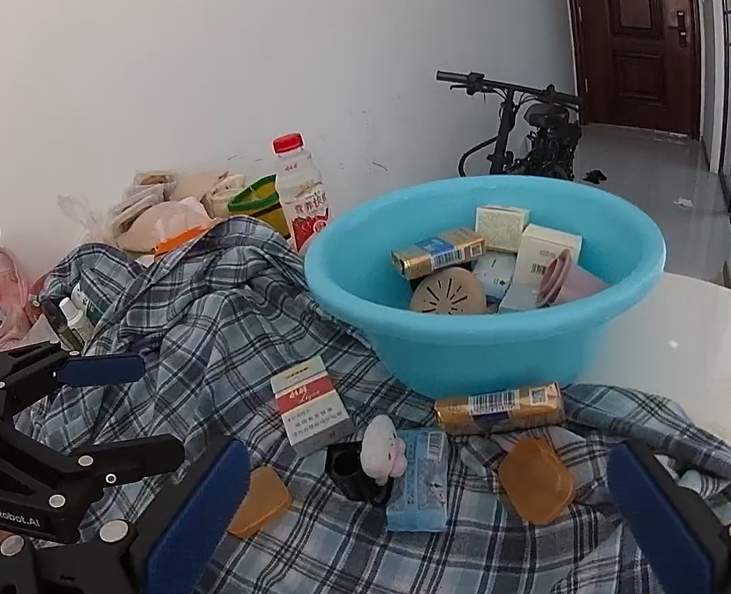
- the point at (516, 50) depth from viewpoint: 214.6 centimetres
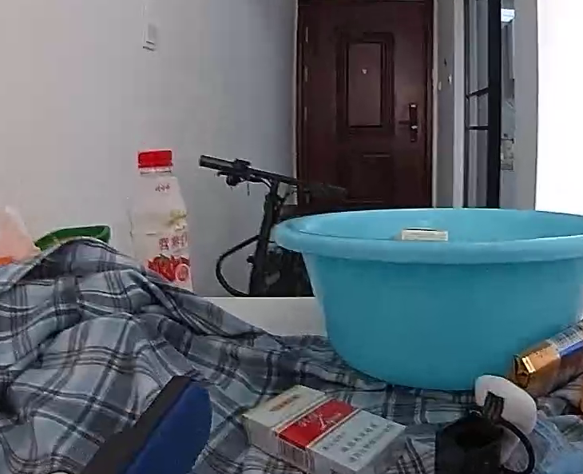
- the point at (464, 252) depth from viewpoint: 26.8 centimetres
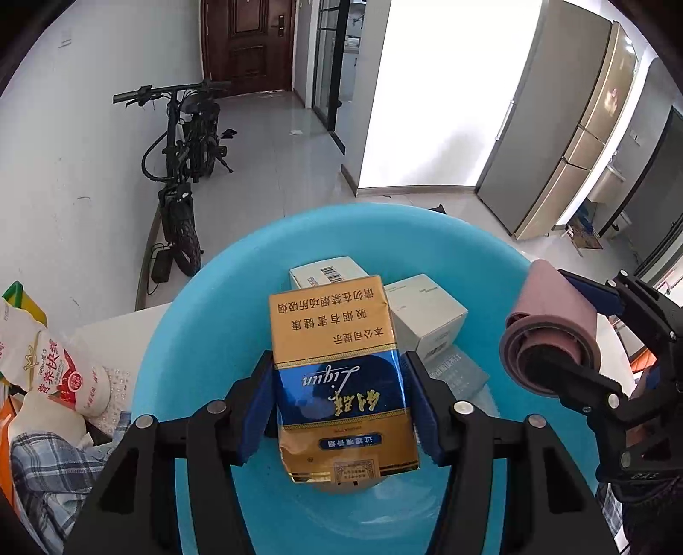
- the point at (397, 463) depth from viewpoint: 8.6 centimetres
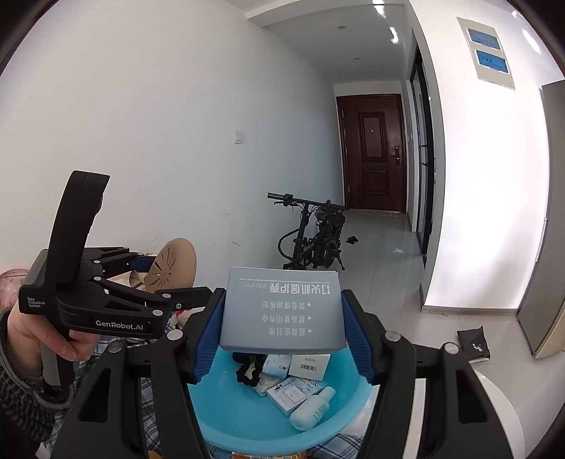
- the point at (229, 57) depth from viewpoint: 103.3 centimetres
